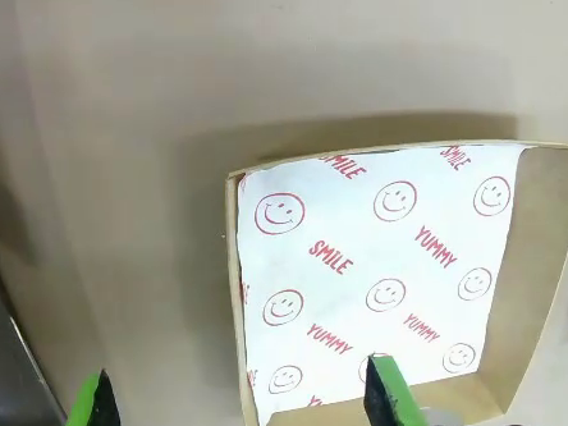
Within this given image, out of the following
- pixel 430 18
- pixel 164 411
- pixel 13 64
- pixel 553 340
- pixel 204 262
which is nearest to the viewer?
pixel 13 64

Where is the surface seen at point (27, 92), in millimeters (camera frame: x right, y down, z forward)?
(-86, -42, 138)

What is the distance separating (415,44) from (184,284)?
0.13 m

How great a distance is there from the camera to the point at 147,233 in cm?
16.9

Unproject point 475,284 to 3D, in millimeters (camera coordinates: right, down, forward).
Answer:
(90, 33, 203)

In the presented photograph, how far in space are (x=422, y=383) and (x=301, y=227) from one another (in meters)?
0.12

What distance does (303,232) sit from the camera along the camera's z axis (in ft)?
0.57

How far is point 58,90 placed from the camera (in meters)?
0.14

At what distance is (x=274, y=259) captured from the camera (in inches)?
6.91

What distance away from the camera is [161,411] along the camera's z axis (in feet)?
0.69

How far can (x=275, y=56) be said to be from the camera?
0.492 ft

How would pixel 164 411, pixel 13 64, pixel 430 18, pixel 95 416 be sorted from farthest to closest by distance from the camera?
pixel 164 411 > pixel 430 18 > pixel 13 64 > pixel 95 416

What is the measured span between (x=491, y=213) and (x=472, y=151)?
35mm

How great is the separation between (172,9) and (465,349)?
0.20 metres

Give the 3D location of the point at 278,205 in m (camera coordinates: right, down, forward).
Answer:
(-0.002, -0.003, 0.163)

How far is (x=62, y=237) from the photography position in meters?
0.16

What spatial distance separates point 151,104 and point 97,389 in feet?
0.30

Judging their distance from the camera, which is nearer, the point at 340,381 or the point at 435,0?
the point at 435,0

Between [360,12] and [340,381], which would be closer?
[360,12]

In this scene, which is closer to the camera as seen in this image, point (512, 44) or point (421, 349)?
point (512, 44)

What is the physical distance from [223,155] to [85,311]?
0.09m

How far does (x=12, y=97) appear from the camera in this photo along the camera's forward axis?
0.450ft

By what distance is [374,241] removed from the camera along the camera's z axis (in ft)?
0.61
